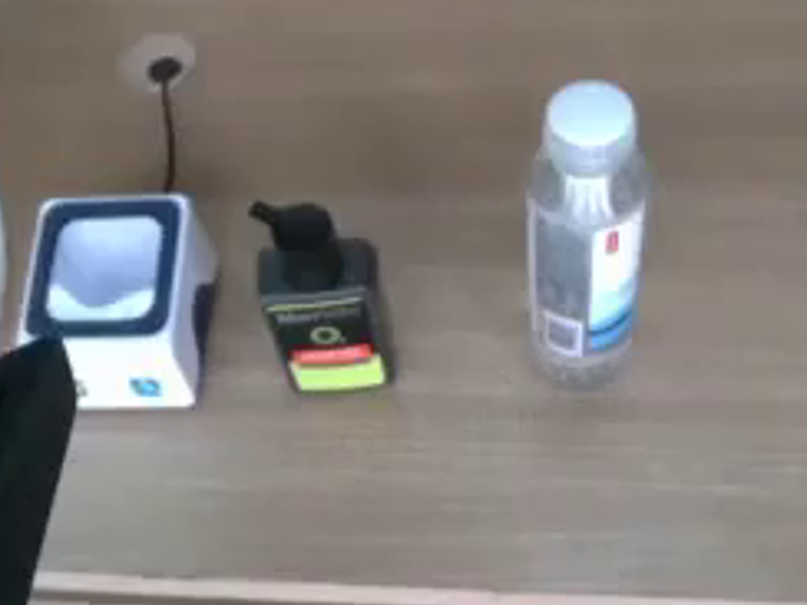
> Is the bottle at x=587, y=196 more than 9 cm in width?
no
> what depth is the bottle at x=587, y=196 at
Report lengths in cm.
46.8 cm
